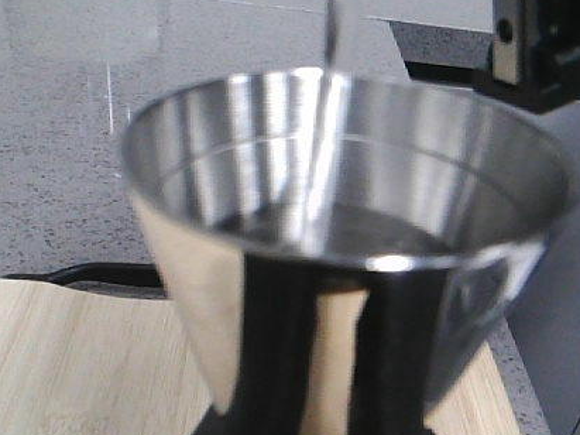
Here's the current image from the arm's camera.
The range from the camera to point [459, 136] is 4.2 in.
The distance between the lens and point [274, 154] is 4.5 in.
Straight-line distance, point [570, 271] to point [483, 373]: 27.6 in.
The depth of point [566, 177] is 3.4 in.
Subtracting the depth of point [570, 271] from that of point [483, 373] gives -25.1 in.
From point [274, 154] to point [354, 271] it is 2.2 in.
